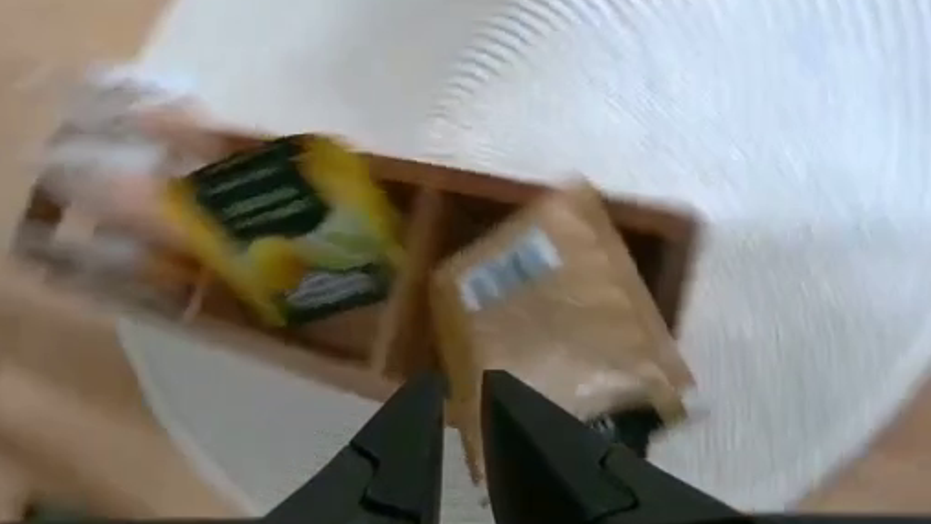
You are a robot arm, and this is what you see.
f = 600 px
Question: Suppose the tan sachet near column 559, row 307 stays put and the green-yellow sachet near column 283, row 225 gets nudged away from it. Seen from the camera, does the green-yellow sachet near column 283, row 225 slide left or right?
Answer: Left

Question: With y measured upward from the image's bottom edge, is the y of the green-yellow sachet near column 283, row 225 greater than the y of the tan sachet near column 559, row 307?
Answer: Yes

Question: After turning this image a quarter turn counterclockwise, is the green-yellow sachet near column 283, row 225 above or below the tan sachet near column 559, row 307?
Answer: Below

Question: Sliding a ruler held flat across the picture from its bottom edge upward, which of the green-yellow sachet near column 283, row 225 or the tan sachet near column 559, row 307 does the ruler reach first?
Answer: The tan sachet

